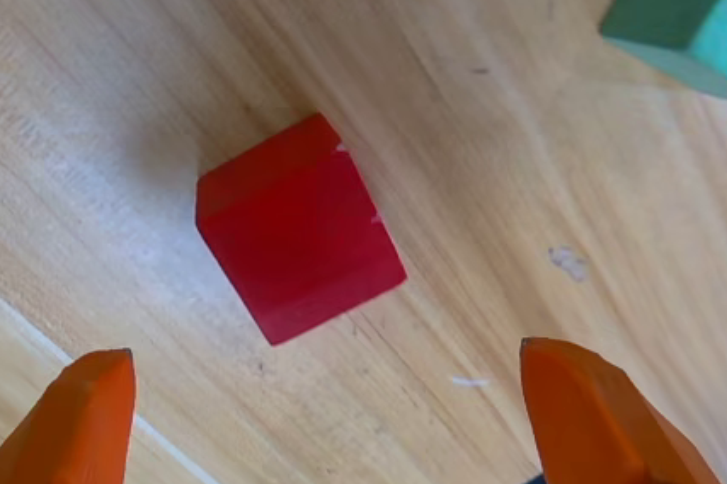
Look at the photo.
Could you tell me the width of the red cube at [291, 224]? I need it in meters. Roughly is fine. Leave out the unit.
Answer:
0.04
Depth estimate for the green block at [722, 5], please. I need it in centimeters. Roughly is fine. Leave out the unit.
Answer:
15
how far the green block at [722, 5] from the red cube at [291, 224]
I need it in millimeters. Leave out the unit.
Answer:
107
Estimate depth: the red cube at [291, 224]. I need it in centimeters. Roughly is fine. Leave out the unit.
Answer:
16
